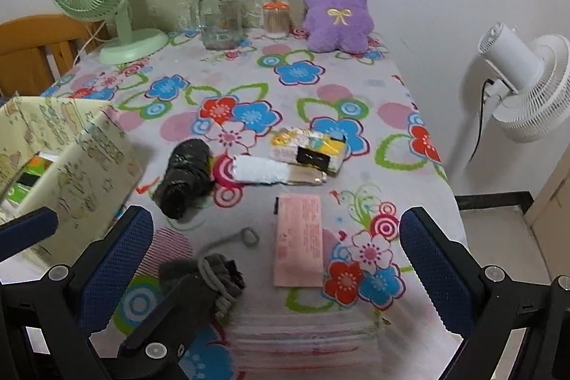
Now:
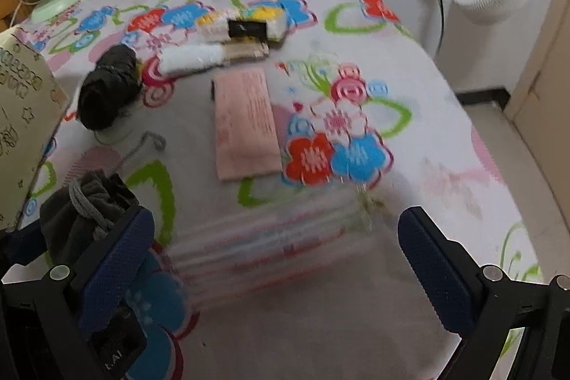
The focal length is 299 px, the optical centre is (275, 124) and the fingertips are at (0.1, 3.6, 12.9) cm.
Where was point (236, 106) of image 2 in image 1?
[295, 228]
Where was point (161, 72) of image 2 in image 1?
[232, 175]
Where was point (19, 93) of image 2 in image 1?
[103, 166]
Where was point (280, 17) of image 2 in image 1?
[341, 151]
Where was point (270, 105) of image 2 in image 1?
[321, 231]
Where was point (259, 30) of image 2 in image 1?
[322, 162]
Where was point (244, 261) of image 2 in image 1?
[284, 350]
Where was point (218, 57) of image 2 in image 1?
[284, 177]
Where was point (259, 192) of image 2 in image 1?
[302, 300]
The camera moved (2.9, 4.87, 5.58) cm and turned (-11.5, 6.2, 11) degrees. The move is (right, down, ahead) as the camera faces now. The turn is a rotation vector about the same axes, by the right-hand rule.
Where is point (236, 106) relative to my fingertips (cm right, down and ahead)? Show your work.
Same point in image 1: (295, 228)
Lens distortion: too large to triangulate
Estimated depth ≈ 20.4 cm
Right of the camera = (x − centre x) × depth ÷ focal length = (236 − 275) × 20.4 ÷ 299 = -2.7 cm
Down from the camera = (y − centre y) × depth ÷ focal length = (106 − 124) × 20.4 ÷ 299 = -1.2 cm
From the fingertips = (right, down, depth) − fingertips = (-2.7, -1.2, 20.4) − (0.1, 3.6, 12.9) = (-2.8, -4.8, 7.5) cm
Between the fingers? no
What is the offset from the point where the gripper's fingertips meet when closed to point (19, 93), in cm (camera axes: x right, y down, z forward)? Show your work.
Same point in image 1: (103, 166)
Lens distortion: too large to triangulate
Estimated depth ≈ 17.6 cm
Right of the camera ≈ -20.9 cm
Down from the camera ≈ -2.5 cm
From the fingertips = (right, down, depth) − fingertips = (-20.9, -2.5, 17.6) − (0.1, 3.6, 12.9) = (-21.0, -6.1, 4.7) cm
Between the fingers? no
